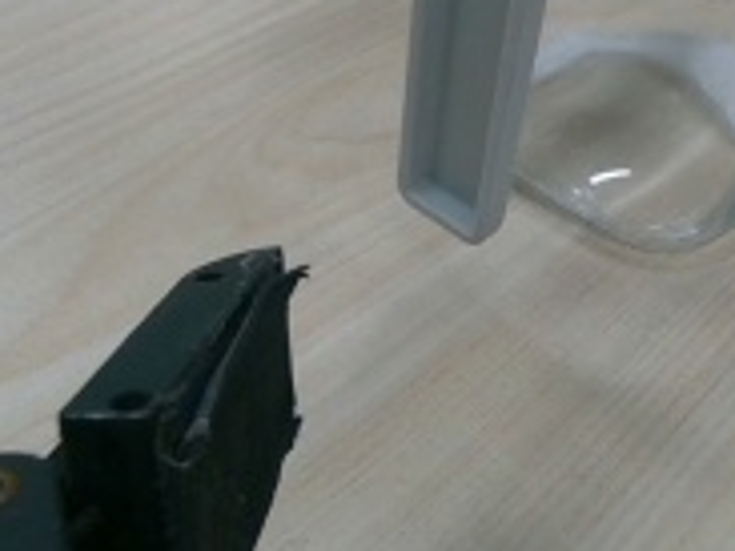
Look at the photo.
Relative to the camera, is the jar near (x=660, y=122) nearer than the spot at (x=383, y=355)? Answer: no
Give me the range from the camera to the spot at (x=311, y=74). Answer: Estimated at 23.3 cm.
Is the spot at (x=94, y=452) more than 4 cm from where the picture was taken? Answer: yes
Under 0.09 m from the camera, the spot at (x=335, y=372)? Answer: no
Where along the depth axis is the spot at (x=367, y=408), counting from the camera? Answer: The camera is 16.3 cm from the spot at (x=367, y=408).
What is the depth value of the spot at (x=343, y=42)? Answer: Roughly 24.4 cm from the viewpoint.
